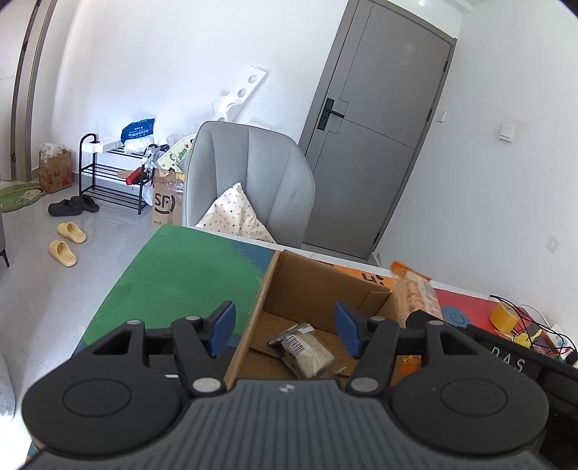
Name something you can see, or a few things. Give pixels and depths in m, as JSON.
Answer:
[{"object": "pale wrapped snack", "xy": [307, 353], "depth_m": 0.265}, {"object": "cardboard box", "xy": [314, 289], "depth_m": 0.320}, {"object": "grey chair", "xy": [249, 184], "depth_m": 0.878}, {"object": "bench", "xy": [188, 274], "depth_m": 0.376}]

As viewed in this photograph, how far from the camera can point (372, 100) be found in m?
1.59

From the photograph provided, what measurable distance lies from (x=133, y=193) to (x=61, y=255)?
0.81 meters

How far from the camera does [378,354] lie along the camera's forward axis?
0.241 feet

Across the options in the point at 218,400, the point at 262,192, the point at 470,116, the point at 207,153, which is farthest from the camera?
the point at 470,116

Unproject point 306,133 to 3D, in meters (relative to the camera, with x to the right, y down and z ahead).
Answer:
(0.140, -0.729, 1.712)

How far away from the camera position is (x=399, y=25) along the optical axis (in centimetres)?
129.5

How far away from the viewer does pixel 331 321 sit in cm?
33.8

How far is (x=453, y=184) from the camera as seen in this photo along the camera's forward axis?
4.317ft

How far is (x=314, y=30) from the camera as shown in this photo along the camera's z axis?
4.454 feet

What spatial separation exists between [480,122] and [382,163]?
2.670 feet

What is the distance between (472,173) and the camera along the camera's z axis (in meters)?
1.16

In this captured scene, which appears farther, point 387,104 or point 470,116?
point 387,104

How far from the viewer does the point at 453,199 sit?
130.9 centimetres

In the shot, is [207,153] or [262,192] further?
[262,192]

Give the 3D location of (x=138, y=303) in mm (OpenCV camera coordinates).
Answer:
(-184, 77, 295)

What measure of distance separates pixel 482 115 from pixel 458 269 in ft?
2.92

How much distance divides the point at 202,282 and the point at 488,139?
1494mm
